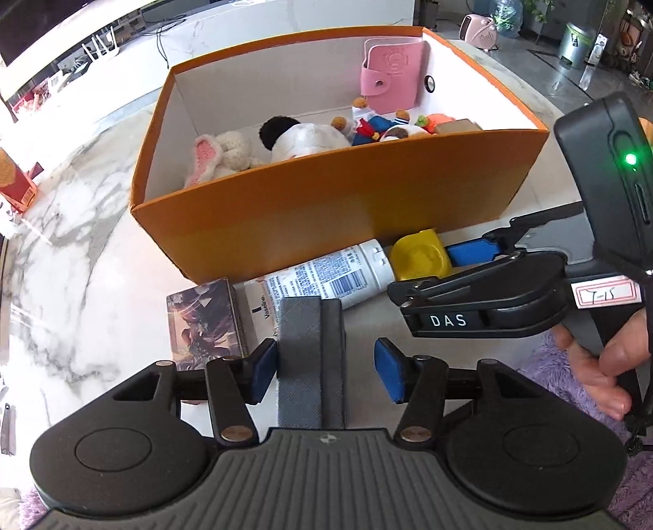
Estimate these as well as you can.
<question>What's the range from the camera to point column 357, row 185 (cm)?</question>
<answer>roughly 17.7 cm</answer>
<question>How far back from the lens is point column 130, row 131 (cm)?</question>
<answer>roughly 38.0 cm</answer>
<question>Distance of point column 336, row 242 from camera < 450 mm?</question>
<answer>yes</answer>
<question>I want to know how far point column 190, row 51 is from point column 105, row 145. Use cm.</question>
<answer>roughly 124.0 cm</answer>
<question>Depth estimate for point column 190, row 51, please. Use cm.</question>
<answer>roughly 113.5 cm</answer>
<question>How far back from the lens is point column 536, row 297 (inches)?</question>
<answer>roughly 3.9 in</answer>
